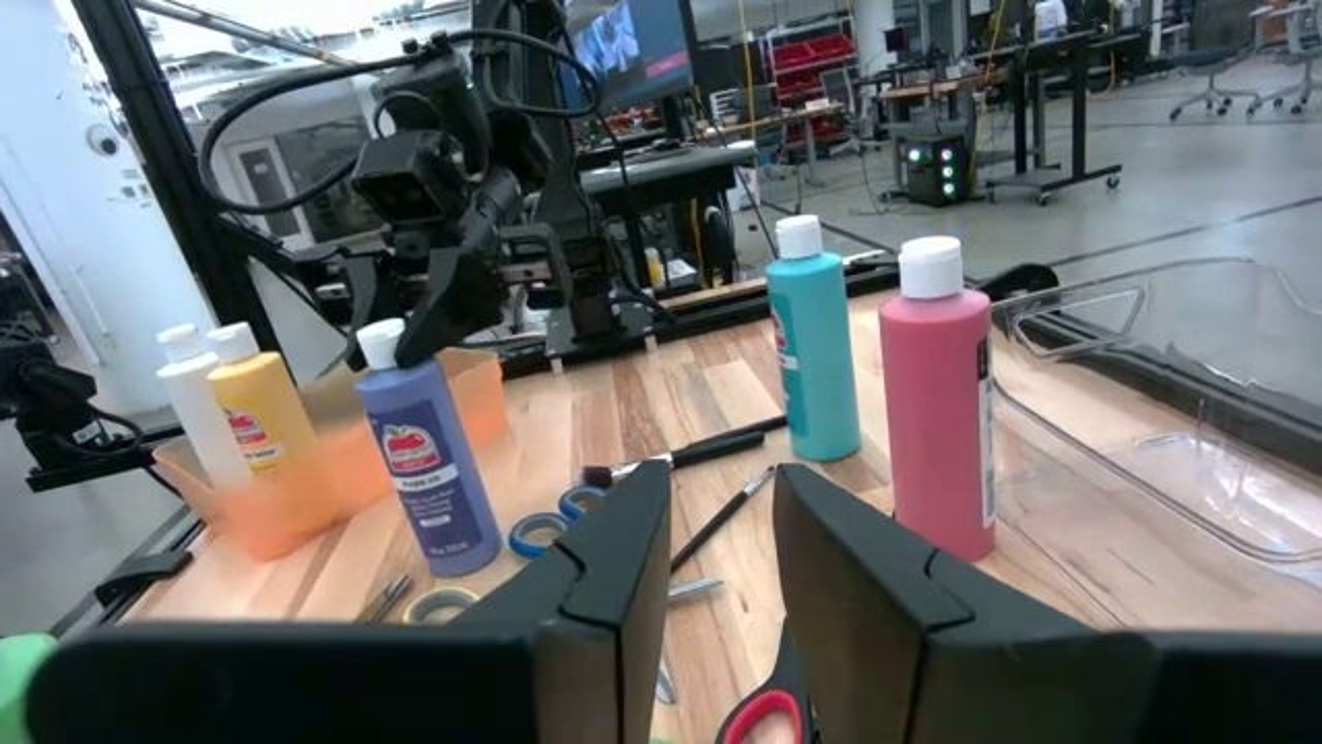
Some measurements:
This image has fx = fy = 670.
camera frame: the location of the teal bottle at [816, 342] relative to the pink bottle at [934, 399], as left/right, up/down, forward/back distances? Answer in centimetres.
left 2.7 centimetres, up 3.3 centimetres, forward 11.7 centimetres
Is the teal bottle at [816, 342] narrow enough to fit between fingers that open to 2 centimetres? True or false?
false
